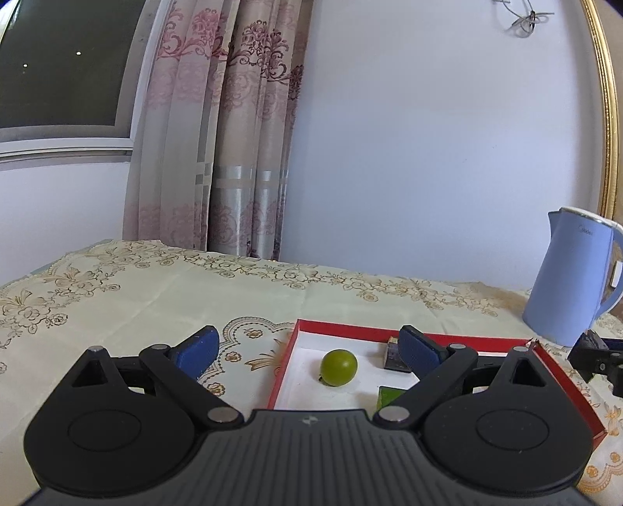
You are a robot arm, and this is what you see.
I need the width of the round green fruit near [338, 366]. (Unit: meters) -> 0.033
